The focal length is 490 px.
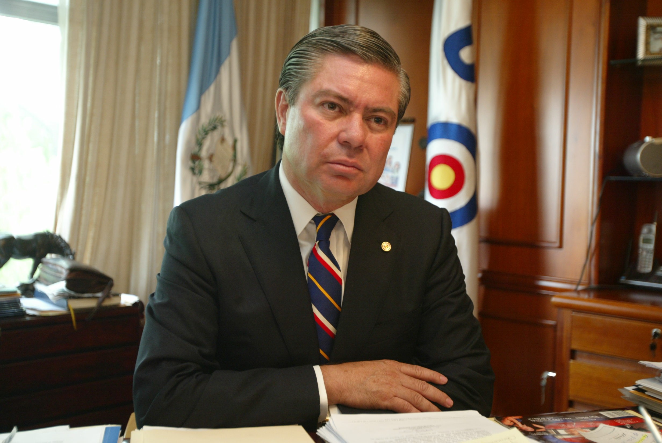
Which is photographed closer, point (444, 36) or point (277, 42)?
point (444, 36)

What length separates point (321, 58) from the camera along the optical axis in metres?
1.27

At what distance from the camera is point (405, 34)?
3316mm

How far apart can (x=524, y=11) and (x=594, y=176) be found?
100cm

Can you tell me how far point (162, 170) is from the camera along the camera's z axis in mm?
2969

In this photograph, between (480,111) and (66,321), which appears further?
(480,111)

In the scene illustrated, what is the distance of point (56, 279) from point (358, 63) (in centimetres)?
166

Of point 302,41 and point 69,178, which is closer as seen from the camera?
point 302,41

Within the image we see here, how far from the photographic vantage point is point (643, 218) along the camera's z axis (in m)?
2.60

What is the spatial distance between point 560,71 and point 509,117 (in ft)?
1.11

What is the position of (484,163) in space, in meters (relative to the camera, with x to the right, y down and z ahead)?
(0.88, -0.33, 2.84)

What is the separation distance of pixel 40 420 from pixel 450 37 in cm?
266

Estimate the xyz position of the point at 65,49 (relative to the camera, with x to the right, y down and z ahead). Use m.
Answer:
(-1.39, -0.91, 2.58)

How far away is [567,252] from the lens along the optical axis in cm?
254

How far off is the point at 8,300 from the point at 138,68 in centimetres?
151

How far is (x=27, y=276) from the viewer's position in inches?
99.3

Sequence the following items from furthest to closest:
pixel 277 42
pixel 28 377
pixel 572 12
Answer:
pixel 277 42 > pixel 572 12 > pixel 28 377

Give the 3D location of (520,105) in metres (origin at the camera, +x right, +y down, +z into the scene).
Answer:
(1.05, -0.64, 2.71)

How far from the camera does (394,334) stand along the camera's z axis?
133 centimetres

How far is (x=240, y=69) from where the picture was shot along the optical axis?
121 inches

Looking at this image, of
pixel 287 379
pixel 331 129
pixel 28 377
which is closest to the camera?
pixel 287 379

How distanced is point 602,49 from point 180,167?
2.29 m

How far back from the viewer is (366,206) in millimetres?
1481
